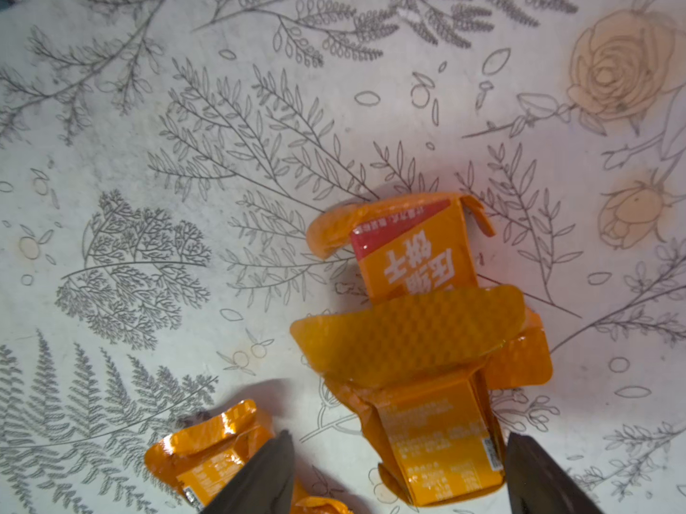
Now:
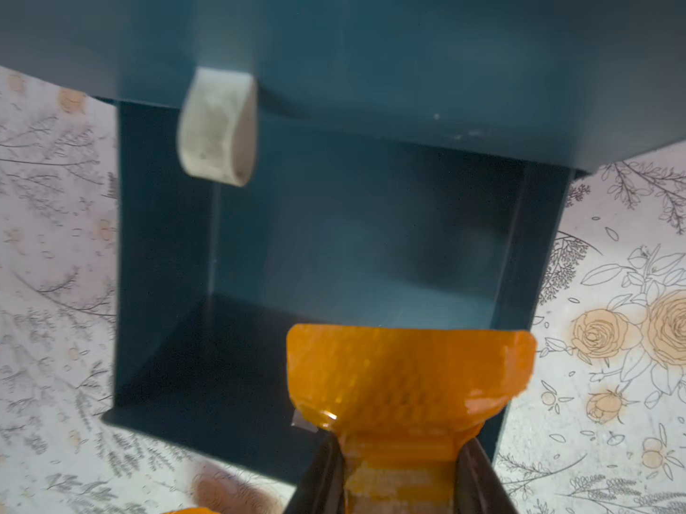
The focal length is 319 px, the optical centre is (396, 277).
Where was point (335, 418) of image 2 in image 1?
moved
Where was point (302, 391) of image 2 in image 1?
moved
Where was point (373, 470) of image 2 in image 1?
moved
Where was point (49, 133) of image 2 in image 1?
out of view
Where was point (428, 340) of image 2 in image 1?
moved
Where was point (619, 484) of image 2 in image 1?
out of view
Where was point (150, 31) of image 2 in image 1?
out of view
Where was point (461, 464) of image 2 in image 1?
on the gripper
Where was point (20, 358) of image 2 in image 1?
out of view
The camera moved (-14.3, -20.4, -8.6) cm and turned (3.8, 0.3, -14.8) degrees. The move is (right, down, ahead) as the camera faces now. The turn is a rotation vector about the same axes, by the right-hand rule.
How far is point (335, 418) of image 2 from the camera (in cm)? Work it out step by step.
Same point in image 1: it moved, so can't triangulate
Depth by eye ≈ 7.5 cm
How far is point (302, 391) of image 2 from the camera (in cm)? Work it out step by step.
Same point in image 1: it moved, so can't triangulate
Depth by eye ≈ 7.8 cm
